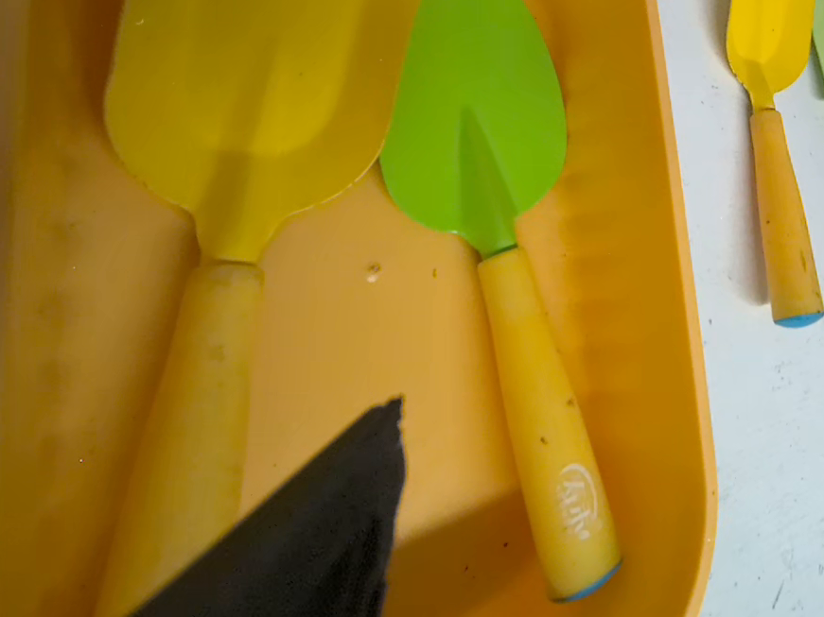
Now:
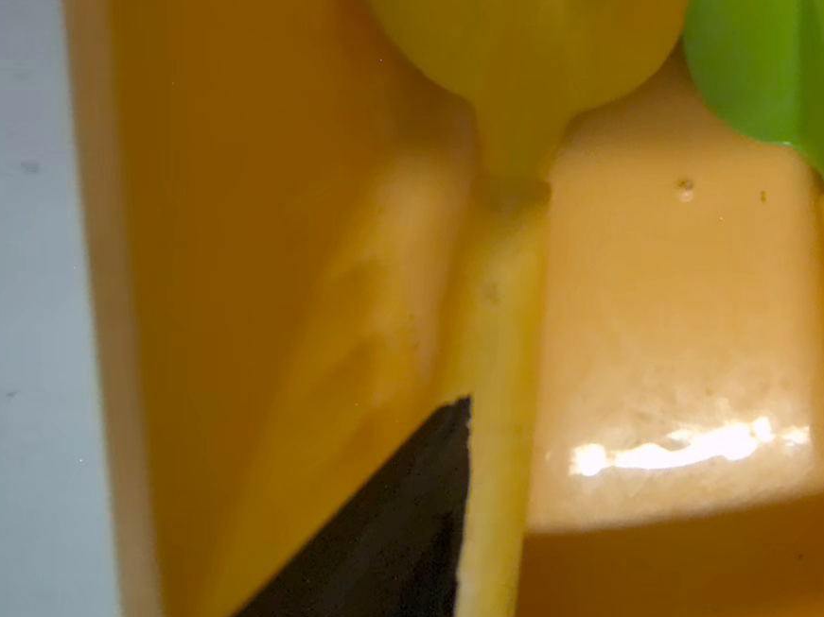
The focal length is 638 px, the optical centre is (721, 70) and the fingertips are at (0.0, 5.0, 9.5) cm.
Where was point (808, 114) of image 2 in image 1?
[468, 210]
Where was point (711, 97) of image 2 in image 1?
[400, 201]
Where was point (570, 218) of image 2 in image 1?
[277, 299]
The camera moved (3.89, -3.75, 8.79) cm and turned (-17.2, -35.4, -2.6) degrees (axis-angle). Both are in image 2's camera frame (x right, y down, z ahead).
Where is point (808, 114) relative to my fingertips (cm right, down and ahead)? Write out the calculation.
In image 1: (468, 210)
Lens distortion: small, but non-square pixels can throw off triangulation
Depth by eye ≈ 15.0 cm
Right of the camera = (x - centre x) · depth / focal length = (808 - 721) · 15.0 / 638 = 2.0 cm
Down from the camera = (y - centre y) · depth / focal length = (114 - 70) · 15.0 / 638 = 1.0 cm
From the fingertips = (right, down, depth) - fingertips = (2.0, 1.0, 15.0) - (0.0, 5.0, 9.5) = (2.0, -4.0, 5.5) cm
Between the fingers? no
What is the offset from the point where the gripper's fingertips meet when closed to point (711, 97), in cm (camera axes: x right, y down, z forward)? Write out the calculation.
In image 1: (400, 201)
Lens distortion: small
With the camera's turn undone = (400, 201) rotated by (17.2, 35.4, 2.6) degrees = (822, -6)
Disparity in x = 822 - 711 = 111 px
Pixels from centre = 822 - 721 = 101 px
Depth = (focal length · move right - pixels from centre · move ahead) / disparity = (638 · 3.89 - 101 · 8.79) / 111 = (2481.82 - 887.79) / 111 = 1594.03 / 111 = 14.4 cm
Right of the camera = (x - centre x) · depth / focal length = (711 - 721) · 14.4 / 638 = -0.2 cm
Down from the camera = (y - centre y) · depth / focal length = (97 - 70) · 14.4 / 638 = 0.6 cm
From the fingertips = (right, down, depth) - fingertips = (-0.2, 0.6, 14.4) - (0.0, 5.0, 9.5) = (-0.2, -4.4, 4.9) cm
Between the fingers? no
